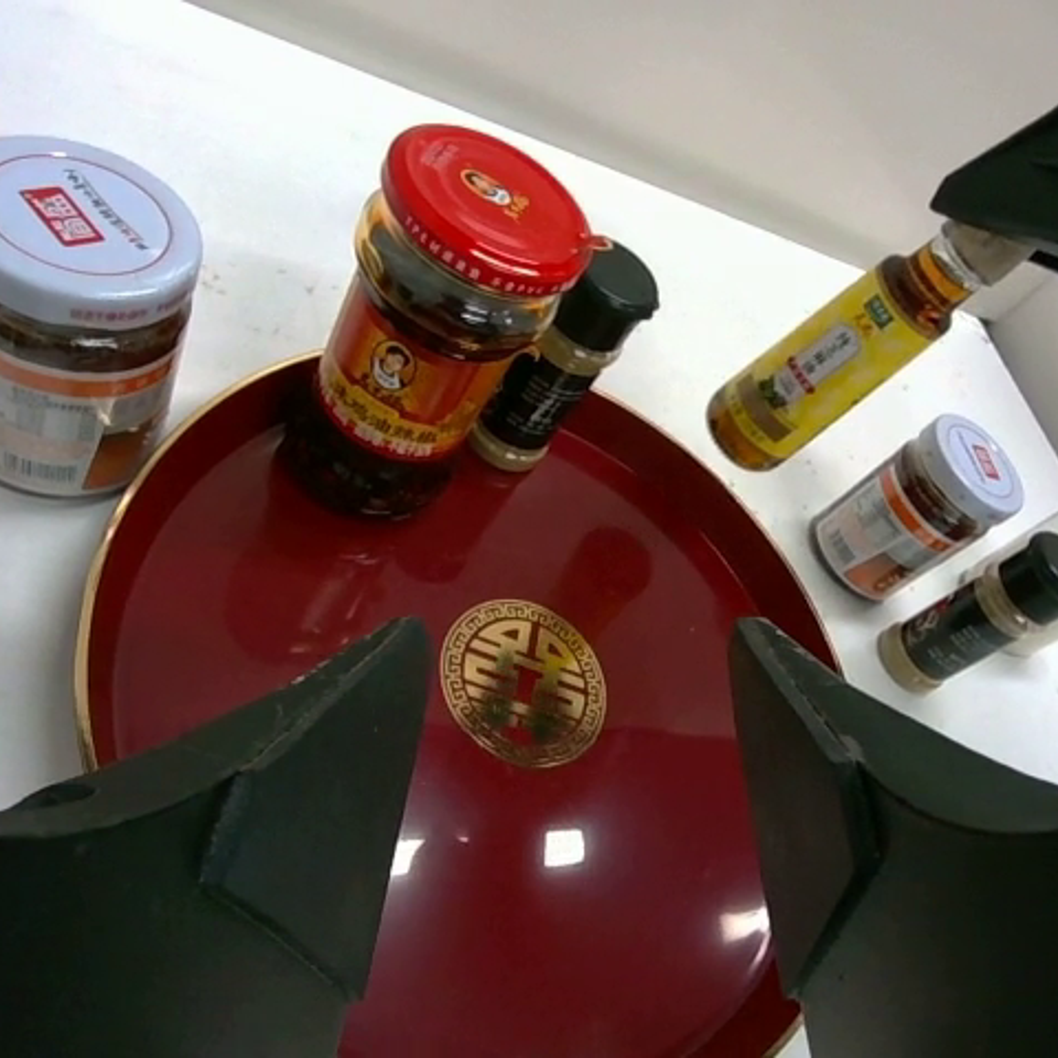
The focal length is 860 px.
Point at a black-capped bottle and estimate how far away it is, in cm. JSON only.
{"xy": [565, 364], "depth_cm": 33.7}
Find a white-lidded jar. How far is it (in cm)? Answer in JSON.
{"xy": [65, 309], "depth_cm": 21.7}
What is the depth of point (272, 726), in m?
0.095
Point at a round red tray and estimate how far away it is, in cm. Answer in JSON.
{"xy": [644, 948], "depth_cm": 29.8}
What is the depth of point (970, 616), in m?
0.417
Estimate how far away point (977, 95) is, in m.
0.631
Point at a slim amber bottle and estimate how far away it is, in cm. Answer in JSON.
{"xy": [829, 355], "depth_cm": 33.6}
